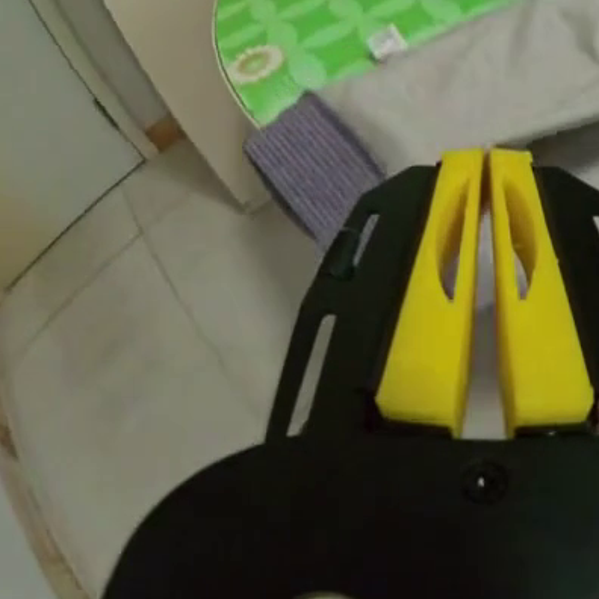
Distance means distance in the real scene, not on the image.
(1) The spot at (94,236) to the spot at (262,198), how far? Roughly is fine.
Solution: 3ft
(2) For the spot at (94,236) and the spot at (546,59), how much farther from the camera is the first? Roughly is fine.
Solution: 5ft
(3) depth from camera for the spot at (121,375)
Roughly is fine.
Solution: 5ft
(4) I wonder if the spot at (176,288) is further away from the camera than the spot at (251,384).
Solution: Yep
